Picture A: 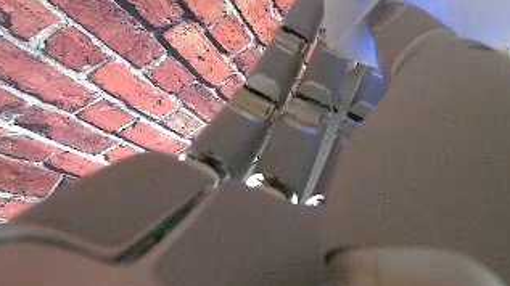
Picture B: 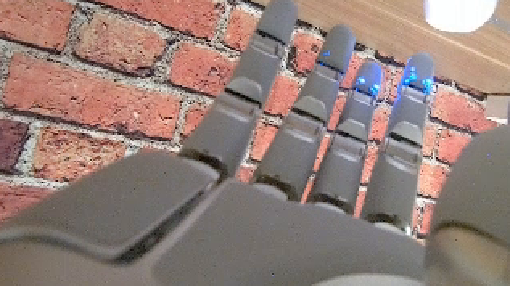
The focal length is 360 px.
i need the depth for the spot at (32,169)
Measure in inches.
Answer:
20.1 in, roughly.
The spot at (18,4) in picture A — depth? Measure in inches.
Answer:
That's 22.2 in.
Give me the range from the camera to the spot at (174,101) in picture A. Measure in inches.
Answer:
The depth is 33.0 in.
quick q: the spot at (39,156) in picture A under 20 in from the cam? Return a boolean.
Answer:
False
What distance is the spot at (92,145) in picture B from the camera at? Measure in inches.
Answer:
20.3 in or so.
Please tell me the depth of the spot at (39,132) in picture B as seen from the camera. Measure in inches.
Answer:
Depth: 19.9 in.
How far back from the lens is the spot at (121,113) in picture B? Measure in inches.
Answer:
Roughly 20.4 in from the viewpoint.
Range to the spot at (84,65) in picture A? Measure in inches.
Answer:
About 26.7 in.
